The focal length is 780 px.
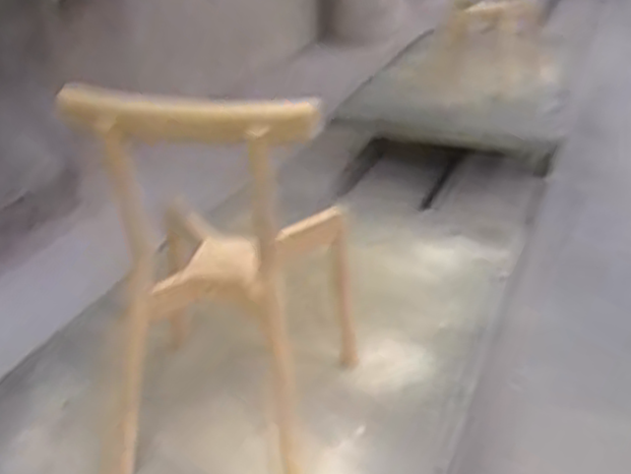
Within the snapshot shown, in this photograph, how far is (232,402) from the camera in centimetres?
159.4

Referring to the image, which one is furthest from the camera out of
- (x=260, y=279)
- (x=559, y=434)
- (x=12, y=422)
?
(x=559, y=434)

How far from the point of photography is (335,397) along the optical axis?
164.0 cm

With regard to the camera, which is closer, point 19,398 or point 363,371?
point 19,398

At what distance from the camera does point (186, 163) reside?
4.591ft

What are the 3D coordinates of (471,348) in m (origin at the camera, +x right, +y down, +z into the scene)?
(0.376, 0.268, 1.861)

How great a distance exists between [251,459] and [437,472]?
14.35 inches

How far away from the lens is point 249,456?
144.4cm

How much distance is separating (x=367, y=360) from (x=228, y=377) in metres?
0.345

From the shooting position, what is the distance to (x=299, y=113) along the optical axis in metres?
1.145

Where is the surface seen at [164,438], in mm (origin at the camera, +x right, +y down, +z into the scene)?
(-306, 408, 1565)

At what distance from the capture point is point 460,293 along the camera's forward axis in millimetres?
2060

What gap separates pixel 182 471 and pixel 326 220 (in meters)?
0.554

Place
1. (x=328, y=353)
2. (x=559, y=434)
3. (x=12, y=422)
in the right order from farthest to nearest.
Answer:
(x=559, y=434) → (x=328, y=353) → (x=12, y=422)

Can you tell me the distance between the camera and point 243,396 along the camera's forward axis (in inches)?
62.84

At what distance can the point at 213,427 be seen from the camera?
153.2 cm

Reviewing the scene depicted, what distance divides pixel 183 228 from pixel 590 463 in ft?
4.238

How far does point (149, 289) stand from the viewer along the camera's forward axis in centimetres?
141.2

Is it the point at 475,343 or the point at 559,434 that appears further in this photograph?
the point at 559,434

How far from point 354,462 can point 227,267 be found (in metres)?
0.448

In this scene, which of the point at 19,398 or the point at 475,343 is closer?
the point at 19,398

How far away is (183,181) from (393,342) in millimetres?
717

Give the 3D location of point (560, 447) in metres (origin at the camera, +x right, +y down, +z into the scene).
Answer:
(0.667, 0.572, 2.099)
